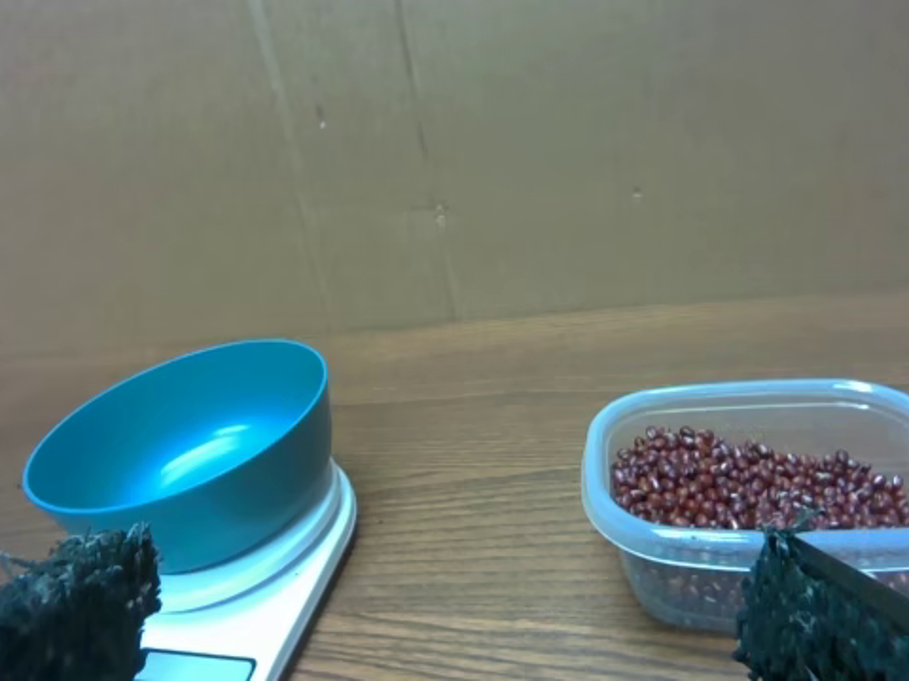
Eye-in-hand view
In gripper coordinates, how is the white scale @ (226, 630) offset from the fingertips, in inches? To bring the fingertips to the white scale, the gripper must move 4.6 in left, 7.4 in down and 5.6 in forward.
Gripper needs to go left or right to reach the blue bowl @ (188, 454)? In the photo, the blue bowl @ (188, 454) is found to the left of the gripper.
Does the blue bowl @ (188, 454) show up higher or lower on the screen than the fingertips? The blue bowl @ (188, 454) is higher in the photo.
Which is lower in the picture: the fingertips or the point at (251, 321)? In the picture, the fingertips appear lower than the point at (251, 321).
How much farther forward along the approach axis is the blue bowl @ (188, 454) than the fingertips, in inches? The axial distance from the jaws to the blue bowl @ (188, 454) is 10.6 in.
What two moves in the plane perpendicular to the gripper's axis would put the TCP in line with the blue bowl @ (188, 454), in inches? Aligning the claw with the blue bowl @ (188, 454) in the tool frame takes 7.2 in left and 6.8 in down.
